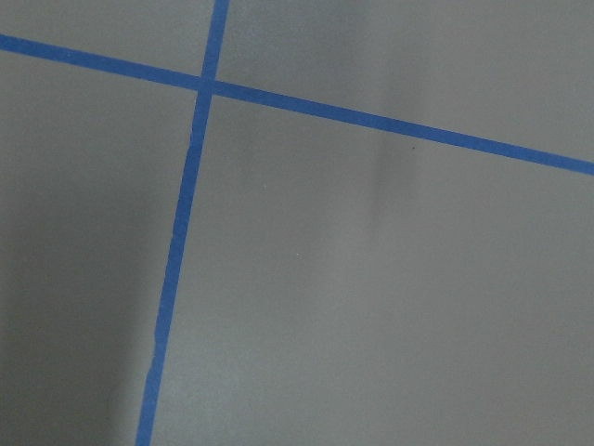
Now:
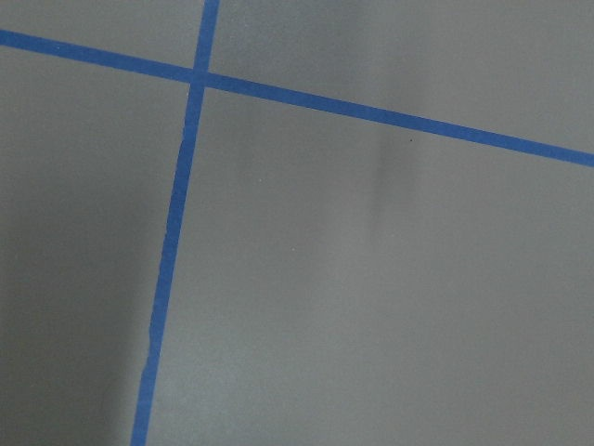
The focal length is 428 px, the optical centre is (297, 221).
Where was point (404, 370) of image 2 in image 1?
[405, 374]
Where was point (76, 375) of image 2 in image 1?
[83, 376]
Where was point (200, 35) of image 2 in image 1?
[208, 44]
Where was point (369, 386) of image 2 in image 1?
[371, 390]
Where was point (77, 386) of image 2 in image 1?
[83, 386]
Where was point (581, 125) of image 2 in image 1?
[580, 134]
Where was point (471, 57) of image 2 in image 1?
[472, 66]
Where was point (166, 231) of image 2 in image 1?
[172, 235]
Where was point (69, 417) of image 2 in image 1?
[75, 417]
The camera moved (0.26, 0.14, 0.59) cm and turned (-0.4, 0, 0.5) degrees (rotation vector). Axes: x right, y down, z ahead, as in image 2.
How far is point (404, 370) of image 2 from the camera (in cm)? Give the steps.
In image 1: (405, 374)
Lens distortion: small
Corrected for the turn = (405, 374) rotated by (0.4, 0, -0.5) degrees = (406, 370)
Shift in x = 406 - 404 = 2 px, too small to triangulate
Depth ≈ 33.3 cm
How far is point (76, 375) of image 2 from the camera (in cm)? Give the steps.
In image 1: (83, 376)
Lens distortion: small
Corrected for the turn = (83, 376) rotated by (0.4, 0, -0.5) degrees = (85, 374)
Shift in x = 85 - 76 = 9 px, too small to triangulate
Depth ≈ 29.5 cm
